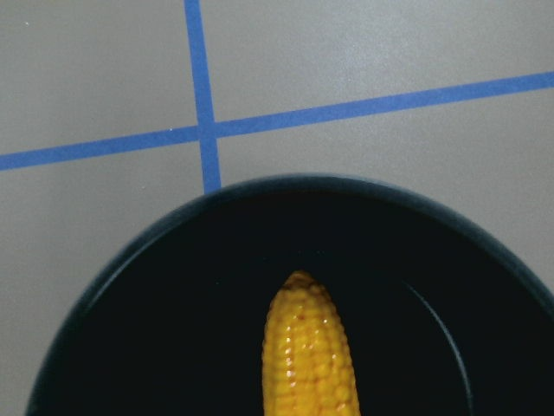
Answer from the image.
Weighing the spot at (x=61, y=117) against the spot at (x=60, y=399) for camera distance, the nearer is the spot at (x=60, y=399).
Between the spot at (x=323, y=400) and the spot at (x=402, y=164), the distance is 13.3 centimeters.
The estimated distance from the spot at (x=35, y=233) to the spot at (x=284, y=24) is 19.1 centimeters.
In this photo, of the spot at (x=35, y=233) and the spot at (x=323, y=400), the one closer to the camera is the spot at (x=323, y=400).
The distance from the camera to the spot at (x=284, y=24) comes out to 24.9 centimeters.
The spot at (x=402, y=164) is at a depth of 22.1 centimeters.
